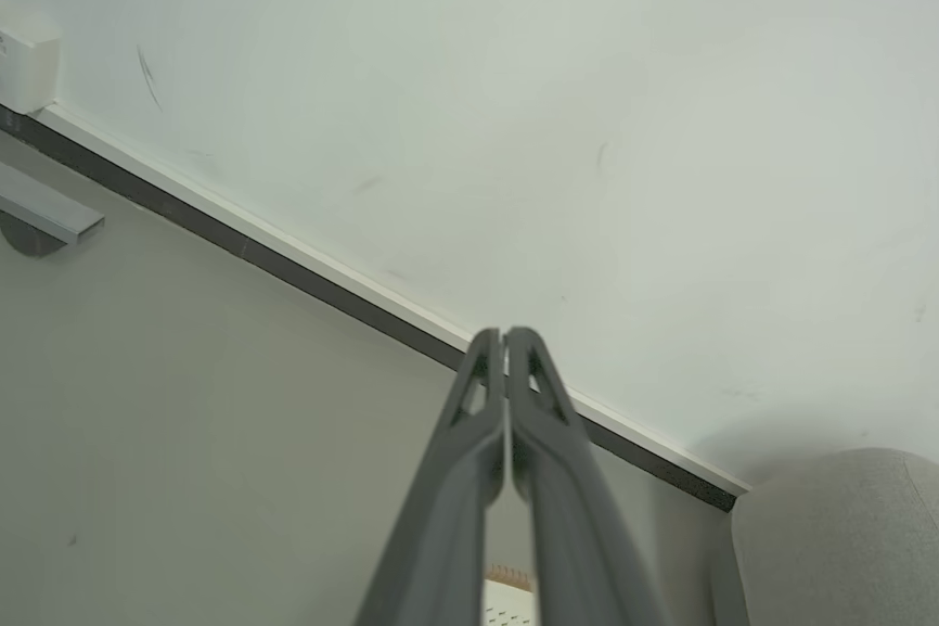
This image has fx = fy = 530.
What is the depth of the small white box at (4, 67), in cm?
56.6
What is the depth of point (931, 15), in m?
0.45
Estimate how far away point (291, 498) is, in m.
0.54
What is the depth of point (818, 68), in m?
0.49
